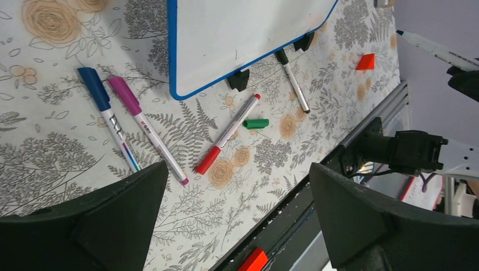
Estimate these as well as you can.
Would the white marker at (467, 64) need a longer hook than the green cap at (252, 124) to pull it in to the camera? No
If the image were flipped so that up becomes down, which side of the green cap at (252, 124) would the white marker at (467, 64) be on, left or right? Right
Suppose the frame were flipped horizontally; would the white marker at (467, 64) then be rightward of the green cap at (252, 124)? No
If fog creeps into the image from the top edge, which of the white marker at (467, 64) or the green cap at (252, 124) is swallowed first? The white marker
